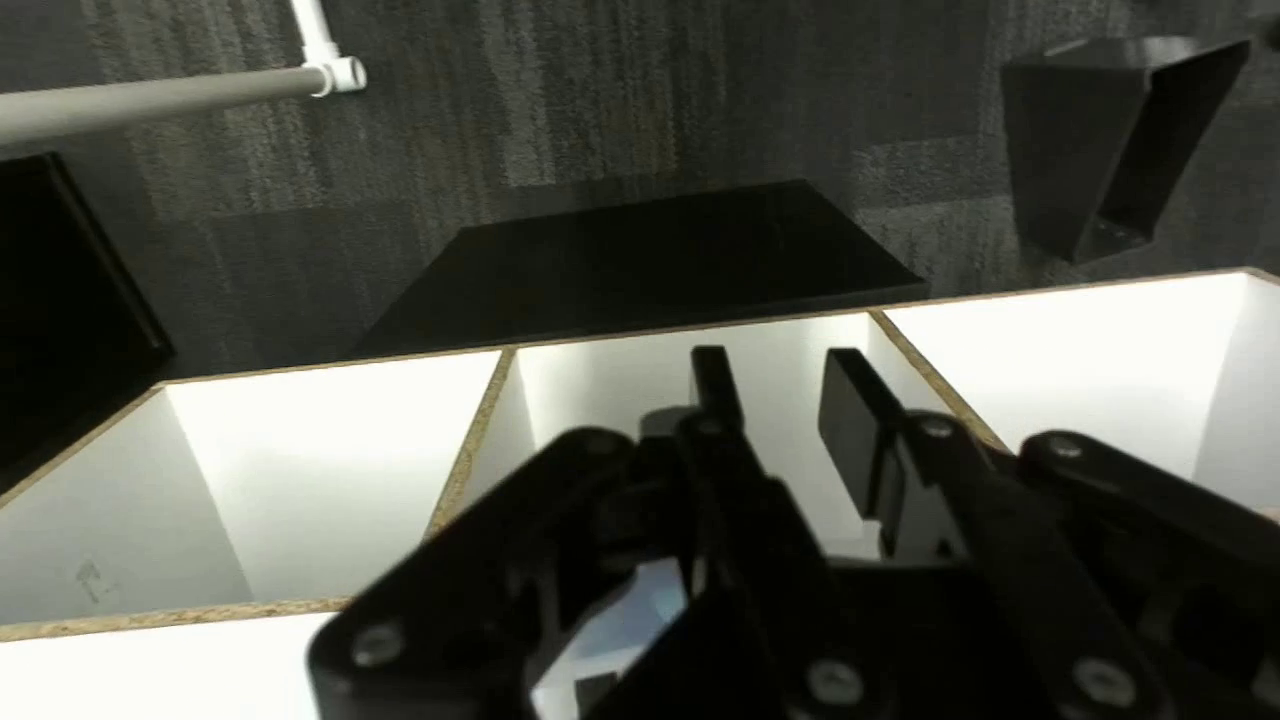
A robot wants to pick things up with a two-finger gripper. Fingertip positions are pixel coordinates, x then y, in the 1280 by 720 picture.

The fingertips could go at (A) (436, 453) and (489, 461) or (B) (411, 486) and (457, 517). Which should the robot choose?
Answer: B

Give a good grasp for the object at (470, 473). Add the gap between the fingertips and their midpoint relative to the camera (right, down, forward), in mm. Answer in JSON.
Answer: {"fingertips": [[427, 497], [477, 509]], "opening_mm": 30, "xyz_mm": [-114, 83, 437]}

